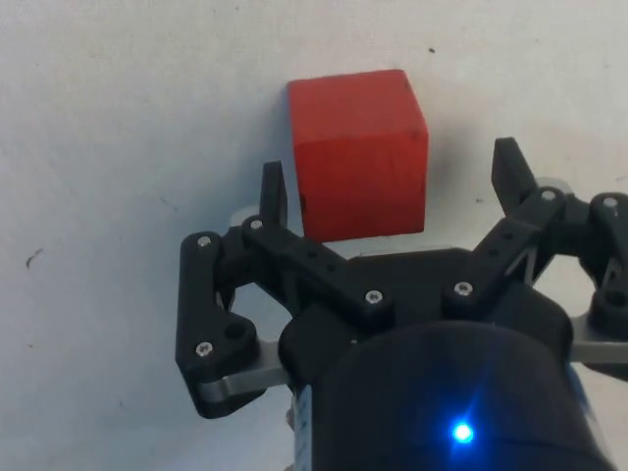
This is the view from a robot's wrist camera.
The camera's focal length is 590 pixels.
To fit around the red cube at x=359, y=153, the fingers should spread forty-seven millimetres.
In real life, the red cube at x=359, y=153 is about sixty-seven millimetres long.
